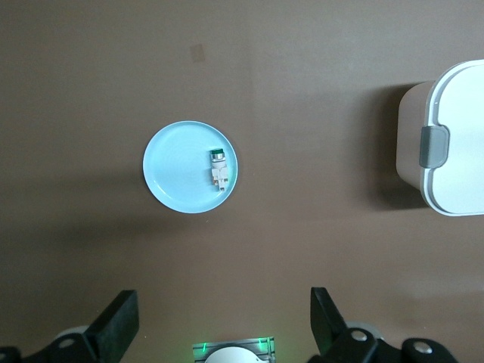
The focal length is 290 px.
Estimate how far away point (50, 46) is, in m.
0.527
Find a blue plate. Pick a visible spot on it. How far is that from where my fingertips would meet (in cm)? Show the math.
Where the fingertips would meet: at (226, 295), depth: about 16.4 cm
Blue plate: at (177, 166), depth: about 58.5 cm
Forward = object depth - fingertip depth = 58.5 - 16.4 = 42.1 cm
Right of the fingertips: about -12.4 cm
Down from the fingertips: about -9.8 cm
Straight-line distance = sqrt(forward^2 + right^2 + down^2) = sqrt(42.1^2 + (-12.4)^2 + (-9.8)^2) = 45.0 cm
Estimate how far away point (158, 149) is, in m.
0.574
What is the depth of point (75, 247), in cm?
62.4
